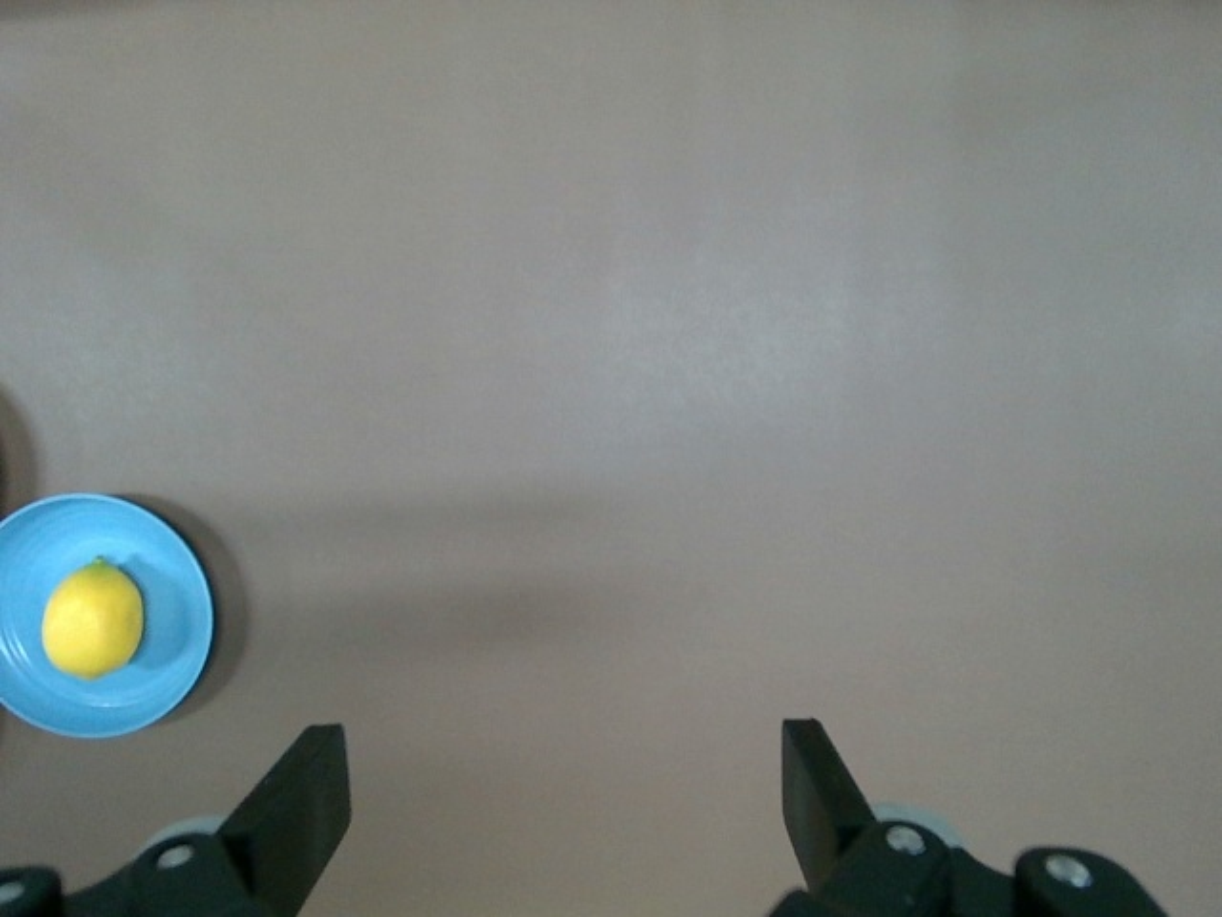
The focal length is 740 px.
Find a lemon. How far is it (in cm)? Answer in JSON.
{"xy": [96, 610], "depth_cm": 55.5}
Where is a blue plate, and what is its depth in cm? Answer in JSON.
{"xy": [52, 535], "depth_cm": 60.0}
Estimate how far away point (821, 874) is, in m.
0.12
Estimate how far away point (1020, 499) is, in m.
0.61
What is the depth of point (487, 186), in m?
0.59
